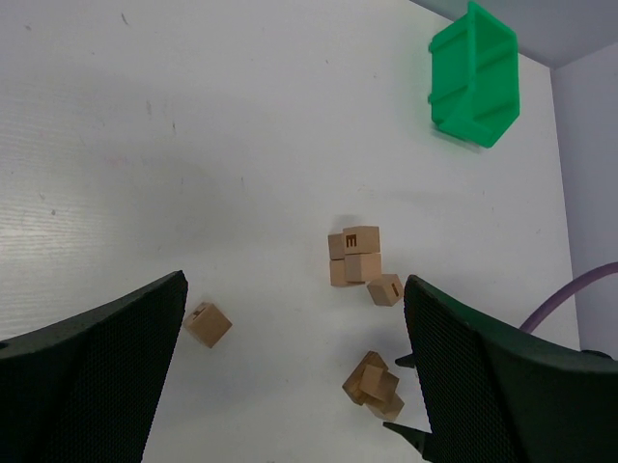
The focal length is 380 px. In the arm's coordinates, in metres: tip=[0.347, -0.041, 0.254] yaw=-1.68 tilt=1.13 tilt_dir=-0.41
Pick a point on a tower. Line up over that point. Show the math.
Tower: pixel (352, 256)
Going straight down, the gripper lands at: (166, 287)
Offset right in the picture ≈ 0.185 m
Offset up in the picture ≈ 0.037 m
Picture right, in the arm's axes = (cos(yaw), sin(yaw)) = (cos(-1.68), sin(-1.68)) = (-0.109, -0.994)
Picture up, in the arm's axes = (-sin(yaw), cos(yaw)) = (0.994, -0.109)
Move = offset right × picture right + offset up × picture up = 0.185 × (-0.109, -0.994) + 0.037 × (0.994, -0.109) = (0.017, -0.188) m
Goal = tip + move = (0.347, -0.041) + (0.017, -0.188) = (0.364, -0.229) m
Distance to move = √(0.017² + (-0.188)²) = 0.189 m
Lined up before the move (within 0.02 m)? 0.189 ≥ 0.02, so no
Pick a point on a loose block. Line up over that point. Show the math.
Loose block: pixel (384, 288)
Going straight down, the gripper lands at: (166, 287)
Offset right in the picture ≈ 0.249 m
Offset up in the picture ≈ 0.003 m
Picture right, in the arm's axes = (cos(yaw), sin(yaw)) = (cos(-1.68), sin(-1.68)) = (-0.109, -0.994)
Picture up, in the arm's axes = (-sin(yaw), cos(yaw)) = (0.994, -0.109)
Move = offset right × picture right + offset up × picture up = 0.249 × (-0.109, -0.994) + 0.003 × (0.994, -0.109) = (-0.024, -0.248) m
Goal = tip + move = (0.347, -0.041) + (-0.024, -0.248) = (0.323, -0.289) m
Distance to move = √((-0.024)² + (-0.248)²) = 0.249 m
Lined up before the move (within 0.02 m)? 0.249 ≥ 0.02, so no
